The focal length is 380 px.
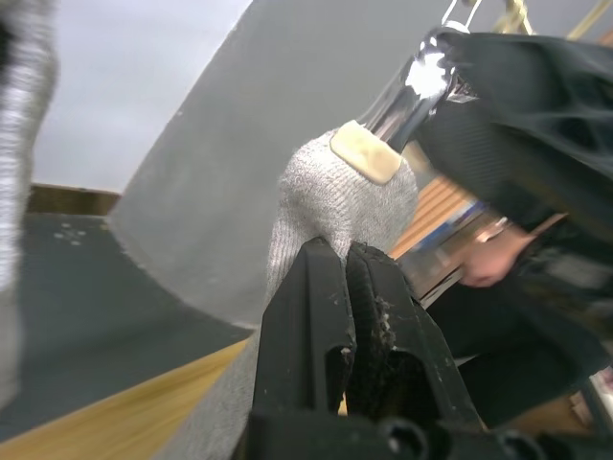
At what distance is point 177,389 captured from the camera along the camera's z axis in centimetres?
25.1

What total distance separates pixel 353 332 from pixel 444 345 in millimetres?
18

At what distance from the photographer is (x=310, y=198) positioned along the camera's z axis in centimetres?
9.3

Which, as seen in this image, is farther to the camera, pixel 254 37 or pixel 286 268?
pixel 254 37

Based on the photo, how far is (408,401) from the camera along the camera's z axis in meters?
0.06

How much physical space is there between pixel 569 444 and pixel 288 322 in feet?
0.15

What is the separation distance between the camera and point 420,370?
0.199 ft

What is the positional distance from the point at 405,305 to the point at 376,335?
0.033 feet

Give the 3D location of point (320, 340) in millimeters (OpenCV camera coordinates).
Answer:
(3, 18, 61)

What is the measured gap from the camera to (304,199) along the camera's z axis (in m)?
0.09

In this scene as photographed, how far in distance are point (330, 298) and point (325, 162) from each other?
40 mm

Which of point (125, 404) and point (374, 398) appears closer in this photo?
point (374, 398)

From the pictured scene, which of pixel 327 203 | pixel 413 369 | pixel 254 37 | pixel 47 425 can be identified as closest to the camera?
pixel 413 369

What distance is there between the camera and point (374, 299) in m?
0.07

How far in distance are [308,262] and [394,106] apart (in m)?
0.05

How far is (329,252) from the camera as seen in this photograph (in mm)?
83

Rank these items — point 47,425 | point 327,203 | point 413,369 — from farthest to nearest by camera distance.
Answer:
point 47,425 → point 327,203 → point 413,369

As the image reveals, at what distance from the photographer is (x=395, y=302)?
0.234 ft

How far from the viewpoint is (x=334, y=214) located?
0.298 ft

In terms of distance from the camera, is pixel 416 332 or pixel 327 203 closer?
pixel 416 332

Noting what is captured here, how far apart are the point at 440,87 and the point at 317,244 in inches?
2.11

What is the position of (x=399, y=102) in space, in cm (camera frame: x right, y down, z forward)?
(2.5, -3.4, 10.0)

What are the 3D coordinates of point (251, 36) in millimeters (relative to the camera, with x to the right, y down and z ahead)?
(-117, -424, 828)
